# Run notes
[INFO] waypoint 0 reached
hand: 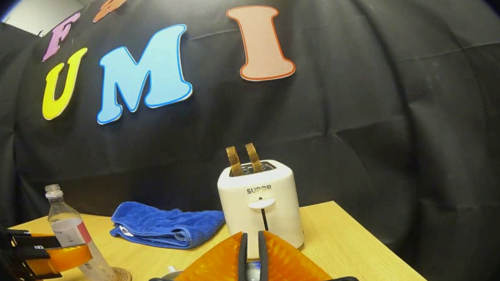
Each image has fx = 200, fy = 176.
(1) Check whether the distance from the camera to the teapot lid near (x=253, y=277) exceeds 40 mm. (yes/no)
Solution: Yes
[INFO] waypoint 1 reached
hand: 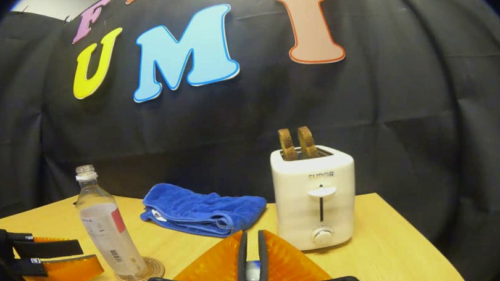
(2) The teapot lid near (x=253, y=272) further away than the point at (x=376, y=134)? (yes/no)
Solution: No
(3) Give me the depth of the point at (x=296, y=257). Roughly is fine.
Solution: Around 93 mm.
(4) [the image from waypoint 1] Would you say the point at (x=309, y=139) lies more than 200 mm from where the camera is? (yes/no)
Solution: Yes
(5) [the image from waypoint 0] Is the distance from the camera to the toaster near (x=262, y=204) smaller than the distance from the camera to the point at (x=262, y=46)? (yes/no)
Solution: Yes
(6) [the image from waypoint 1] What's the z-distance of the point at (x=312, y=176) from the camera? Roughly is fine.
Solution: I'd say 244 mm.
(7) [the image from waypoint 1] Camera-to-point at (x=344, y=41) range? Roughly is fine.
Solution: That's 461 mm.
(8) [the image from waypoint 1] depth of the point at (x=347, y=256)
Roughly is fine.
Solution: About 225 mm.
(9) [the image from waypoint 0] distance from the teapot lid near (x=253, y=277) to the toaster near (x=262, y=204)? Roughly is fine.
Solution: approx 190 mm
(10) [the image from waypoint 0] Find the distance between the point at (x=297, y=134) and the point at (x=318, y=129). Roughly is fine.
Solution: 65 mm or so.
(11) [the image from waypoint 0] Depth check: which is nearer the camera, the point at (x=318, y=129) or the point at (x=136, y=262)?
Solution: The point at (x=136, y=262) is nearer.
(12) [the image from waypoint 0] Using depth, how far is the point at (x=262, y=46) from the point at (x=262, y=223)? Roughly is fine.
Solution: I'd say 539 mm.
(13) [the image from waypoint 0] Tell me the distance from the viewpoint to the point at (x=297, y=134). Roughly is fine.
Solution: It's 534 mm away.
